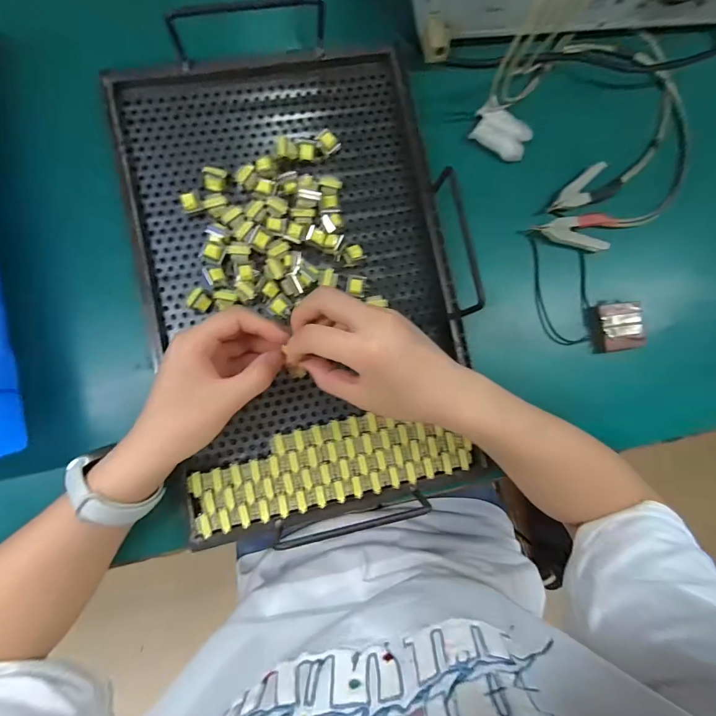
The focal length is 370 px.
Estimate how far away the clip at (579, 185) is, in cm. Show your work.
Edge pixels: (547, 212), (607, 163)
Physical size ≈ 8.0 cm
Apparent size = √((607 − 547)² + (212 − 163)²) = 77 px
Depth = focal length × physical size ÷ apparent size = 370 × 8.0 ÷ 77 = 38.4 cm
